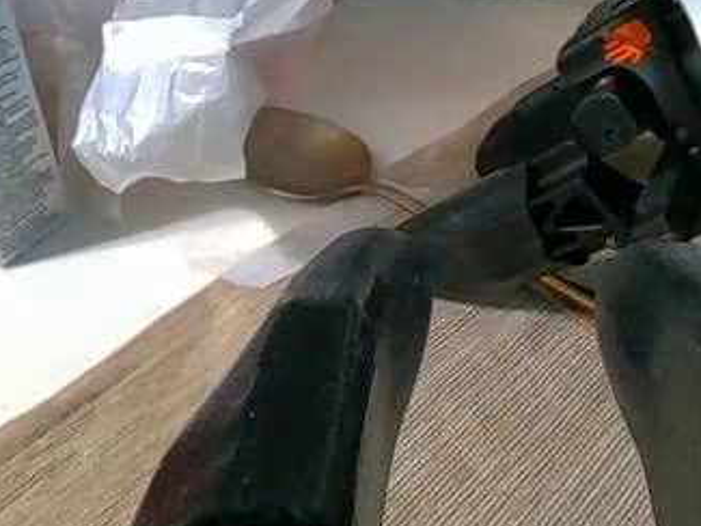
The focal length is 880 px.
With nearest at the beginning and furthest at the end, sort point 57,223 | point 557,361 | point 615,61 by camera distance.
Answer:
point 615,61 < point 557,361 < point 57,223

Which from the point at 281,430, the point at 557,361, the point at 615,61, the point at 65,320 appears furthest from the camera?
the point at 65,320

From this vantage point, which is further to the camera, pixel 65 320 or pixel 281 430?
pixel 65 320

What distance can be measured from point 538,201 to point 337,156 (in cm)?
11.6

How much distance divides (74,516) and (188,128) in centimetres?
9.3

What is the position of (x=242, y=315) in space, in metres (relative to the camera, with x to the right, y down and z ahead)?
(-0.030, 0.014, 0.252)

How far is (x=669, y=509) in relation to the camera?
8.6 centimetres

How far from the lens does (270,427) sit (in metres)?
0.066

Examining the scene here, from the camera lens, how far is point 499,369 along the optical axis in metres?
0.219

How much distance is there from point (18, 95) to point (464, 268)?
0.477ft

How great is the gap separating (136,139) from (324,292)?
0.472ft

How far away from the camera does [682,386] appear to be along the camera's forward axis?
0.076 m

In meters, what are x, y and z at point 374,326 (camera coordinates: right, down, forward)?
(0.002, 0.006, 0.078)

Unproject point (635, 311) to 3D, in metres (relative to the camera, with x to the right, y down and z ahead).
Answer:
(0.030, 0.005, 0.089)

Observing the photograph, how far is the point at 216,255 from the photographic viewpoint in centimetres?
27.9

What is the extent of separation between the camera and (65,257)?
0.290 metres

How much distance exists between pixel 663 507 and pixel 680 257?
1.04 inches

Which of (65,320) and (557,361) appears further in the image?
(65,320)

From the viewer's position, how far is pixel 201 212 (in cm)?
29.7

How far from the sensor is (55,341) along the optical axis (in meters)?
0.258

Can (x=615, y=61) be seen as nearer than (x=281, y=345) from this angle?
No

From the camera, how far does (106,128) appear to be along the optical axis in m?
0.214

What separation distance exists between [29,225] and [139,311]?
0.057 metres
